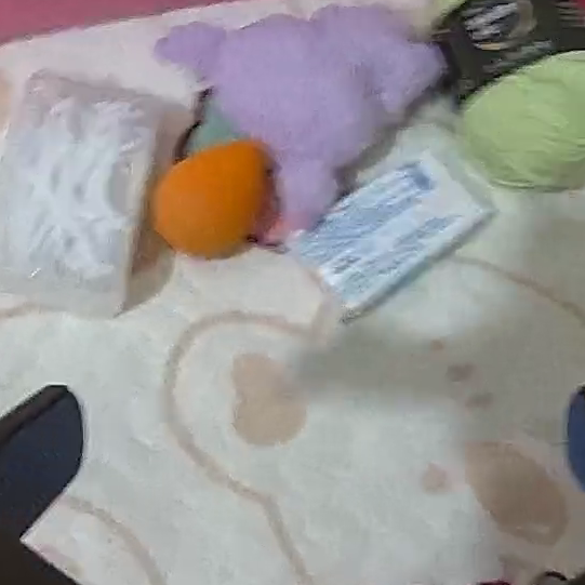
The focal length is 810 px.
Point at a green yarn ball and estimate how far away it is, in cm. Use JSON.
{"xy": [537, 80], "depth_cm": 34.1}
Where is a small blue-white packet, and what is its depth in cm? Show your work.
Position in the image: (390, 244)
Edge pixels: (359, 187), (421, 269)
Size in pixels = sqrt((421 - 359)^2 + (269 - 187)^2) = 103 px
Physical size ≈ 4.4 cm
Depth = focal length * physical size / size in pixels = 810 * 4.4 / 103 = 34.6 cm
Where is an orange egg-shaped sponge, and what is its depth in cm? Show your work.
Position in the image: (212, 195)
Edge pixels: (153, 198), (268, 198)
Size in pixels = 268 - 153 = 115 px
Physical size ≈ 4.7 cm
Depth = focal length * physical size / size in pixels = 810 * 4.7 / 115 = 33.1 cm
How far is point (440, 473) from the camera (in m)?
0.318
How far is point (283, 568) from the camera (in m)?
0.290
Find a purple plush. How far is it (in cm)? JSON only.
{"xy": [297, 92], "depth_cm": 33.6}
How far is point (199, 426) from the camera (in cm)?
30.5
